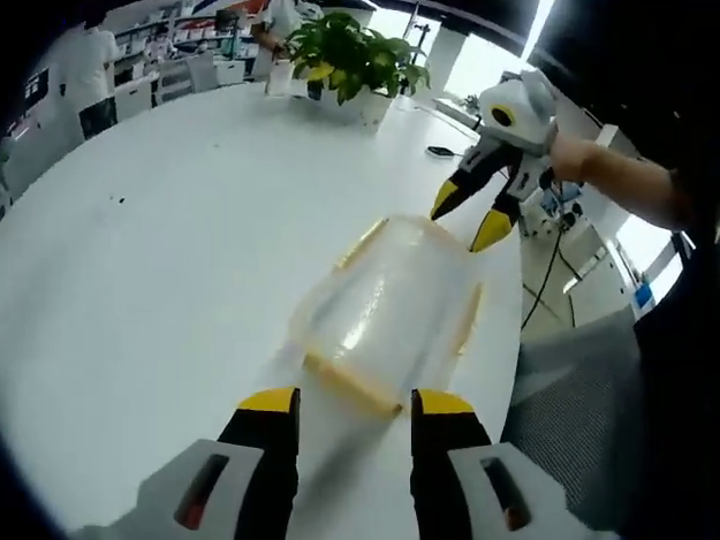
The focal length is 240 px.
far object the point at (272, 321) vs the point at (282, 112) = point at (282, 112)
far object the point at (398, 445) vs the point at (263, 137) = point at (263, 137)
far object the point at (336, 80) vs the point at (469, 172) = point at (336, 80)
viewer distance to the point at (517, 108) (metres) = 0.150
